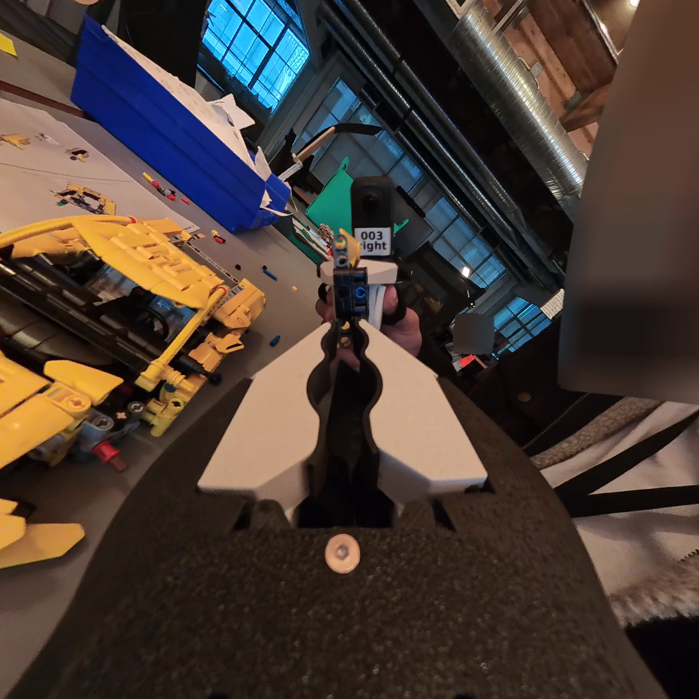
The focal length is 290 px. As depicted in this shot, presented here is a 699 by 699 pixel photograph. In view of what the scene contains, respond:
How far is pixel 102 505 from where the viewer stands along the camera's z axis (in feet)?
0.42

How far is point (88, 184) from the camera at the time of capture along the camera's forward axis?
0.964 feet

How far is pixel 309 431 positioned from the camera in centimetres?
7.6

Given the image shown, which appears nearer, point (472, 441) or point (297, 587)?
point (297, 587)

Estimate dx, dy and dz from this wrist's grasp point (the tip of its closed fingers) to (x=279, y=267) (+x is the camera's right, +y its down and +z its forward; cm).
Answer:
(-12.9, -13.6, 38.6)

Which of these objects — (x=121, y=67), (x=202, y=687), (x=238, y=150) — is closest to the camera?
(x=202, y=687)

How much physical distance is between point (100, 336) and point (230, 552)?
134 millimetres

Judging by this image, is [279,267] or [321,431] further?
[279,267]

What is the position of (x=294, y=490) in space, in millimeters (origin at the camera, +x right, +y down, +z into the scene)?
(-13, 33, 69)

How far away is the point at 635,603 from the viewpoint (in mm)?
173

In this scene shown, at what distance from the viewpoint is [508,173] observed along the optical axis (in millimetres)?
4458

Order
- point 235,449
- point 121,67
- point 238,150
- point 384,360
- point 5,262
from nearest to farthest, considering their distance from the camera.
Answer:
point 235,449 → point 384,360 → point 5,262 → point 121,67 → point 238,150

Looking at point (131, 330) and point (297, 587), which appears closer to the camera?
point (297, 587)

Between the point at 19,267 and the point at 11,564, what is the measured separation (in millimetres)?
120

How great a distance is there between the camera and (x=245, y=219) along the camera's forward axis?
47.4 cm

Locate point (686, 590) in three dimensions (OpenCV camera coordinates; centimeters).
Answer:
(18.6, 13.3, 16.2)

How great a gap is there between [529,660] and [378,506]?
194 millimetres

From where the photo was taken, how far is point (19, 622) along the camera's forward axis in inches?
3.69

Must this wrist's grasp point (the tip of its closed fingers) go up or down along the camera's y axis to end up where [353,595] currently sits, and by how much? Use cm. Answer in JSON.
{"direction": "down", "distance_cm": 5.2}

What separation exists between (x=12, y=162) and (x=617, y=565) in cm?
55.4

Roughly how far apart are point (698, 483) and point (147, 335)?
0.39 meters

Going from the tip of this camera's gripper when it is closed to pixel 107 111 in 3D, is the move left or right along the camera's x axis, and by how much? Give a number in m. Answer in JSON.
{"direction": "left", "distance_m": 0.342}

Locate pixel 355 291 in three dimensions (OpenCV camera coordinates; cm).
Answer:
(0.3, -2.7, 13.8)

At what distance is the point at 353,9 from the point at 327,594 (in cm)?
630.1

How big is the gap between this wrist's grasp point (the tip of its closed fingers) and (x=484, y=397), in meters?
0.30

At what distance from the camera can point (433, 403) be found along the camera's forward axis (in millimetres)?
86

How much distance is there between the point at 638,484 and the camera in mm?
241
